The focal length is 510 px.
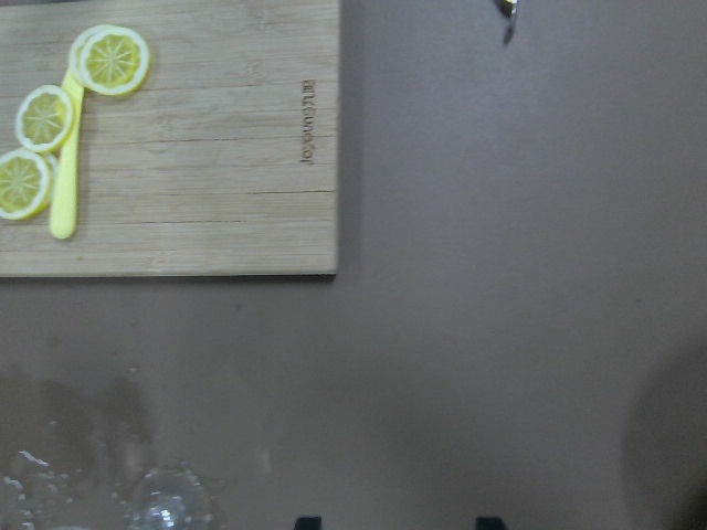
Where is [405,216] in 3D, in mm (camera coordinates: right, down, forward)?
(41, -37, 407)

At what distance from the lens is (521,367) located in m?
0.386

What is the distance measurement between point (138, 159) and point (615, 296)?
392mm

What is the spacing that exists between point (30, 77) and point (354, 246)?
1.045 feet

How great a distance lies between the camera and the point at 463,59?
0.416m

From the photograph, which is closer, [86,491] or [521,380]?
[521,380]

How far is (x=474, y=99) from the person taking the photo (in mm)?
411

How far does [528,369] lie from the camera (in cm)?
38.5

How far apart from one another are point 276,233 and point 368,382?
13.7 cm

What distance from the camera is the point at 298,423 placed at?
15.72 inches

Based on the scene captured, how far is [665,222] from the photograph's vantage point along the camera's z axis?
1.265ft

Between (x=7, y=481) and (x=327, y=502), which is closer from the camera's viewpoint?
(x=327, y=502)

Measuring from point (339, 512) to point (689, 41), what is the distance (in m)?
0.456

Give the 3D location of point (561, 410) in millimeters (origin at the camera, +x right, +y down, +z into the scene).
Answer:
(154, 109, 379)

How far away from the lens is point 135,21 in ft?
1.429

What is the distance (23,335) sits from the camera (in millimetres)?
432

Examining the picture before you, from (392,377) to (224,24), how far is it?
1.053ft

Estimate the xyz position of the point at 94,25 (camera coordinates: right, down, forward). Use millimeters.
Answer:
(-224, -205, 439)

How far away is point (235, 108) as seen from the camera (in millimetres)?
417

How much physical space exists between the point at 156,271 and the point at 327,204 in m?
0.148

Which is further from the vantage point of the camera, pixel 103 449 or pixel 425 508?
pixel 103 449
